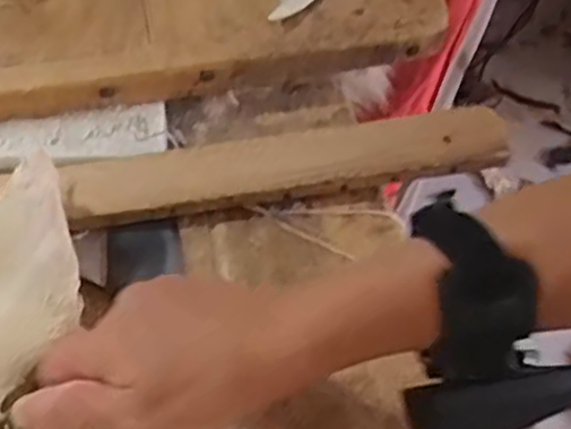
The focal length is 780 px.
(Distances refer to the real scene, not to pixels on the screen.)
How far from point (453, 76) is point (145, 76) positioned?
0.64 metres

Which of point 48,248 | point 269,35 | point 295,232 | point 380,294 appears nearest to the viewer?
point 380,294

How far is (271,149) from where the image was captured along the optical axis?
1.533 ft

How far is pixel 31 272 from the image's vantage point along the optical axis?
0.38m

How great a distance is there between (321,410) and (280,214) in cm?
12.5

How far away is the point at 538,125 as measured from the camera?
180.9 cm

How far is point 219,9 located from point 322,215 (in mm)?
166

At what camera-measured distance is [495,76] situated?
6.256ft

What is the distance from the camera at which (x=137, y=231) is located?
445mm

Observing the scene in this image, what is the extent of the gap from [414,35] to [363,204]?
12.1 centimetres

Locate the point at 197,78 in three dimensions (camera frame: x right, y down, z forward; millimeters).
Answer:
(-56, -85, 489)

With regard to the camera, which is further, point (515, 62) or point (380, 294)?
point (515, 62)

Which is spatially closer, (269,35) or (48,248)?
(48,248)

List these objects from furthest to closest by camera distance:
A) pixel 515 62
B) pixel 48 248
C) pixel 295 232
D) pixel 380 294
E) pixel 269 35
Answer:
pixel 515 62
pixel 269 35
pixel 295 232
pixel 48 248
pixel 380 294

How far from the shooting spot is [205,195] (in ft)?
1.47

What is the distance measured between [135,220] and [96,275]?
4.0 centimetres

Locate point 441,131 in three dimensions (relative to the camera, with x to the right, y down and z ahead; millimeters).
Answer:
(93, -49, 475)

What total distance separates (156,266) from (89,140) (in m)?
0.10

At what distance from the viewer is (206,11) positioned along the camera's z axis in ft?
1.72

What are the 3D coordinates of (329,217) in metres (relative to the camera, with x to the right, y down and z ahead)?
(0.025, 0.002, 0.458)

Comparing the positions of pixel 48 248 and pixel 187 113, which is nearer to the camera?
pixel 48 248

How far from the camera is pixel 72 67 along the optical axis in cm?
48.4

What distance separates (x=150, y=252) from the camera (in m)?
0.44
